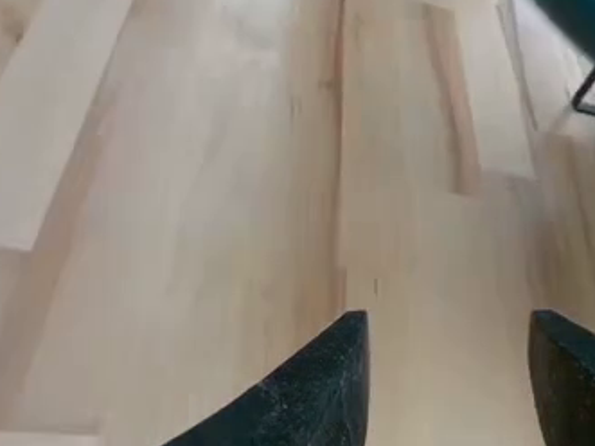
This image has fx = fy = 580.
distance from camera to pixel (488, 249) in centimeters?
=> 32.1 cm.
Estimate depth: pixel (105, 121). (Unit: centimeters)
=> 32.8 cm.
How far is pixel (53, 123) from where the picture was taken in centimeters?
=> 32.2 cm.
